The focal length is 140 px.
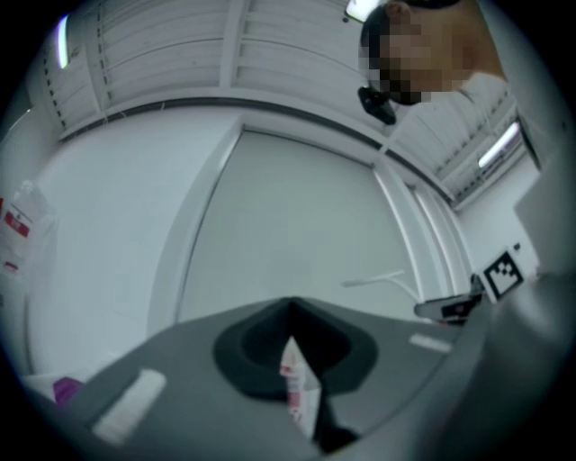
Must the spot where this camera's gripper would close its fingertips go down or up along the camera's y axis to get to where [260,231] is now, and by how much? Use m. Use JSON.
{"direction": "up", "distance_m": 0.047}

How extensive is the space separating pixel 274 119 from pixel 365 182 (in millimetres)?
1062

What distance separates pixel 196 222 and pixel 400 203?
1.60 m

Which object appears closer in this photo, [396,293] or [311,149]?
[396,293]

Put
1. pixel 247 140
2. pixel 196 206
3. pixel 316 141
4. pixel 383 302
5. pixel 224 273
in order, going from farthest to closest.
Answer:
pixel 316 141
pixel 247 140
pixel 383 302
pixel 196 206
pixel 224 273

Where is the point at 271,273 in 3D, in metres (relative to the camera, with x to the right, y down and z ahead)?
(-0.076, 0.177, 0.542)

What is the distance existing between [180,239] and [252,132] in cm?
113.8

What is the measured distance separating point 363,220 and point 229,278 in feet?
2.91

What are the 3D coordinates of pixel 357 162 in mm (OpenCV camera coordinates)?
(790, -792, 1387)

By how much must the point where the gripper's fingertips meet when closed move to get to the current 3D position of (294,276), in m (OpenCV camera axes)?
(0.013, 0.145, 0.451)

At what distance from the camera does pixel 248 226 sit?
0.62 m

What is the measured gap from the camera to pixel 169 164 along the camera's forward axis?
0.48 metres

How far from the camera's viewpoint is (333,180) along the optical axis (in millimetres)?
1016

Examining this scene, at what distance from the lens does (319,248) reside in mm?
669

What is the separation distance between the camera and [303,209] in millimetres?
766

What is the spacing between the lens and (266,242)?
603mm

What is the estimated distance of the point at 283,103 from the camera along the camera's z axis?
100.2cm

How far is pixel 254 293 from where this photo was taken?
1.584 ft

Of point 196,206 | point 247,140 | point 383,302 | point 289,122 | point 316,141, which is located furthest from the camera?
point 316,141

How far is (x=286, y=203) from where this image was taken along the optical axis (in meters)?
0.75

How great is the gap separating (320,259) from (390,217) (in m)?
0.87

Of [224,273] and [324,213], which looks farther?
[324,213]

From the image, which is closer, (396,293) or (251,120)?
(396,293)

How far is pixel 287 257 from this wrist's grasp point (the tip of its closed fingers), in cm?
49.0

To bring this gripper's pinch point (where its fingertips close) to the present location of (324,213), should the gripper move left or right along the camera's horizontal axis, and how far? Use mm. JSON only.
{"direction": "right", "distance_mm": 200}

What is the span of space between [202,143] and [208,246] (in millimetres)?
581

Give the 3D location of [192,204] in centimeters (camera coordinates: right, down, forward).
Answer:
(-41.3, -10.9, 49.7)
